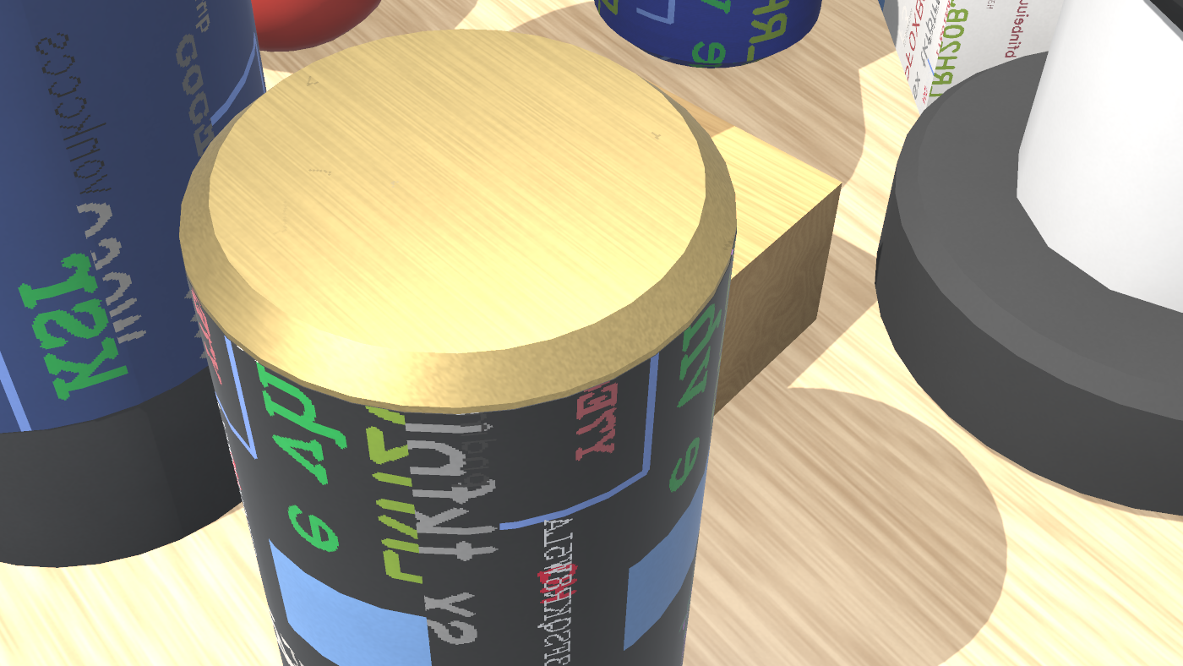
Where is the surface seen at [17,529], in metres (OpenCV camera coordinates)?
(-0.105, 0.036, 0.270)

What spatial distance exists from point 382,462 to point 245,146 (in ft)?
0.14

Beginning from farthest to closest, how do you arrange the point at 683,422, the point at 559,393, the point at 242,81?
the point at 242,81 > the point at 683,422 > the point at 559,393

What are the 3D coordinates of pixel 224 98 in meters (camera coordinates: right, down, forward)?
(-0.059, -0.038, 0.236)

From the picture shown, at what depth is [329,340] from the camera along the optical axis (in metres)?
0.15

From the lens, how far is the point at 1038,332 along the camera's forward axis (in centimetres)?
27.8

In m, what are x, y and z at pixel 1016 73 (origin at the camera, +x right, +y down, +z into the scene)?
(0.097, -0.059, 0.335)

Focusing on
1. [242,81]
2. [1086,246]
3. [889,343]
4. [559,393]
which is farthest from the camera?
[889,343]

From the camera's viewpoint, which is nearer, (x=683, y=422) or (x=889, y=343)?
(x=683, y=422)

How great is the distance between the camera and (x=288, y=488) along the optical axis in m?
0.17

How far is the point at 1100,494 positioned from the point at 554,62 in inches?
6.30

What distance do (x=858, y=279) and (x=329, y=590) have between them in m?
0.18

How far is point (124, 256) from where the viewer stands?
0.765 ft

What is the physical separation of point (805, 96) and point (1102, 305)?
0.12 meters

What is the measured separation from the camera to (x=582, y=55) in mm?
190

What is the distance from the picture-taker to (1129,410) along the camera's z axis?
27.2cm

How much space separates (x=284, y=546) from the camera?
7.34 inches

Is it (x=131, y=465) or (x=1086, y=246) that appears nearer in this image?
(x=131, y=465)

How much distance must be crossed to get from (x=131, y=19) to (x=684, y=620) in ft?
0.39

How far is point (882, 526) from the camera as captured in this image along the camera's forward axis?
0.950ft

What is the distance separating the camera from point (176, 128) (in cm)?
22.7

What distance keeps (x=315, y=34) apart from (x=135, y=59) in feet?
0.54
